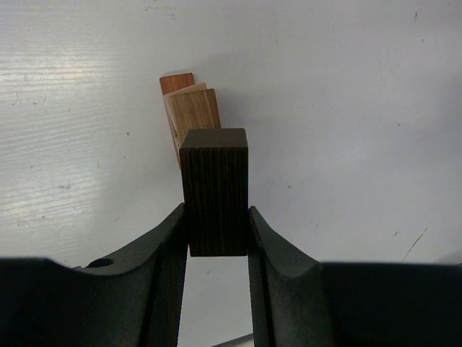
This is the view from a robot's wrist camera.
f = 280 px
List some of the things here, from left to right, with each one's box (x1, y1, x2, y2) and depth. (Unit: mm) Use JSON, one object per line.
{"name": "brown wooden block", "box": [160, 73, 195, 95], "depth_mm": 251}
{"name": "brown wooden block", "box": [166, 89, 221, 147], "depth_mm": 191}

